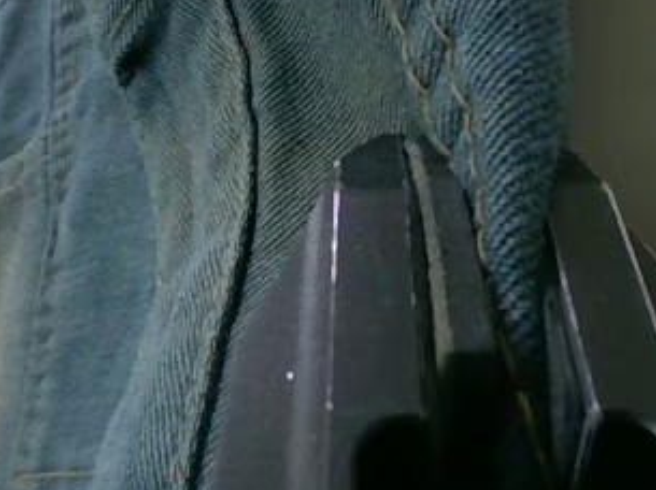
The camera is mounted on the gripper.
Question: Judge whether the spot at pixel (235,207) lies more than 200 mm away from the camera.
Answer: No.

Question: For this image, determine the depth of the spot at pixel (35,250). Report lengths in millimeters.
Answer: 227 mm.

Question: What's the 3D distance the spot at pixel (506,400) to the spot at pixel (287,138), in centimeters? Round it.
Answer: 6 cm.

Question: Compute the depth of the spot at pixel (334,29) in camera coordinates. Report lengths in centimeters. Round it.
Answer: 11 cm.

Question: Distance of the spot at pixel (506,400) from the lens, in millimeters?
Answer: 66 mm.

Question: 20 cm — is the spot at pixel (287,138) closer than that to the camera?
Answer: Yes.

